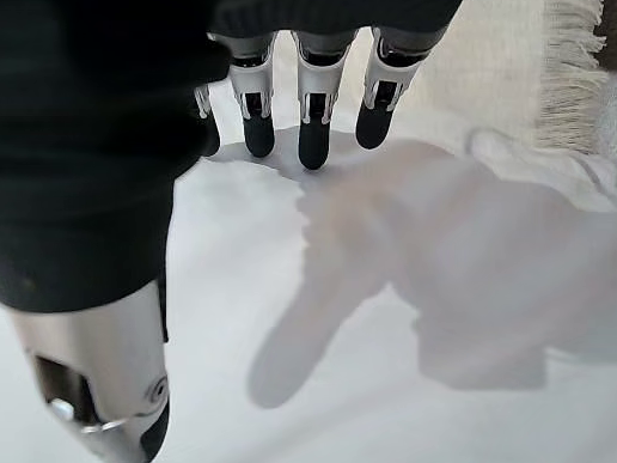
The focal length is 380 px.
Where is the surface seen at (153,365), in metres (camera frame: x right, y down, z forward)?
(-0.031, 0.027, 0.072)

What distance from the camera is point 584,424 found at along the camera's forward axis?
15.8 centimetres

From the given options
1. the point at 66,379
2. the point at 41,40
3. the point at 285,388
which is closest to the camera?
the point at 41,40

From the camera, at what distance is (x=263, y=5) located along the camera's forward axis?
73mm

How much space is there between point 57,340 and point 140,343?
1.4 cm

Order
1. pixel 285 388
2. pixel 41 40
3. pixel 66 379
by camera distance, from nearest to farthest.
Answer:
pixel 41 40 < pixel 66 379 < pixel 285 388

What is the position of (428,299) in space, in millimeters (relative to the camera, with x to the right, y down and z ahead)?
(54, 31, 177)

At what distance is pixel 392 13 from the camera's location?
0.084 metres

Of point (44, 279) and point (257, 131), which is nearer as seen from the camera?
point (44, 279)

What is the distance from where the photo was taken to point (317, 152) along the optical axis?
0.186 m

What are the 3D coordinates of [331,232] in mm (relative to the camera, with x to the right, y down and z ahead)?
(11, 1, 186)

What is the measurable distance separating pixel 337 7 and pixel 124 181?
0.056m

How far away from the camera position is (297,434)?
143 mm

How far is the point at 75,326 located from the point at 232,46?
0.115 metres

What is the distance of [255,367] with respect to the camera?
151 millimetres

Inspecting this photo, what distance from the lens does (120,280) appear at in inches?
2.34

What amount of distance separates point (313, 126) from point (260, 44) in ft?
0.138

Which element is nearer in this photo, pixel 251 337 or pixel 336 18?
pixel 336 18

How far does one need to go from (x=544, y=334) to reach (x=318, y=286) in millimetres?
98

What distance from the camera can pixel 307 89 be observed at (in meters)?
0.160

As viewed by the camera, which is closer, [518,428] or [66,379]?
[66,379]

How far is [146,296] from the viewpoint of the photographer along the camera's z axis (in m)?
0.065
